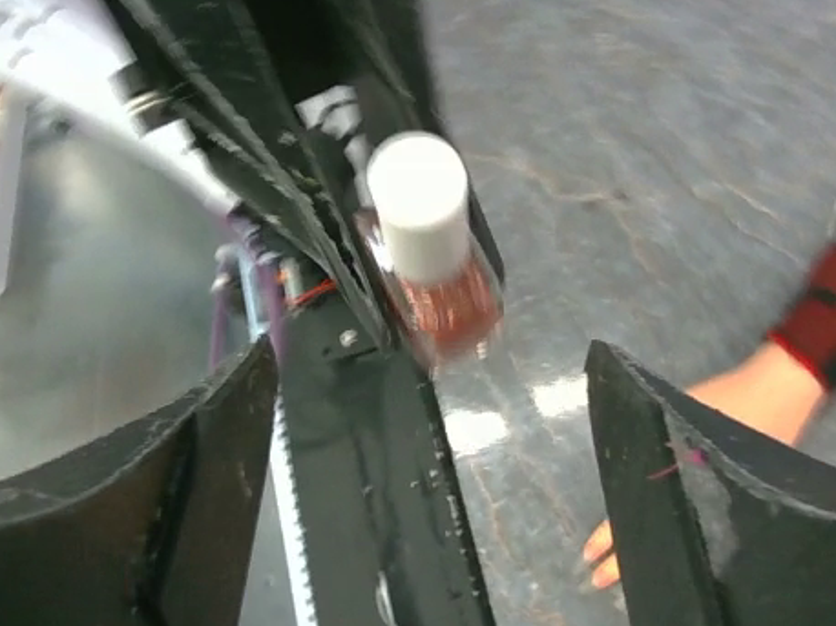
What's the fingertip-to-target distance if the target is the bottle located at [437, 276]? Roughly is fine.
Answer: about 0.02 m
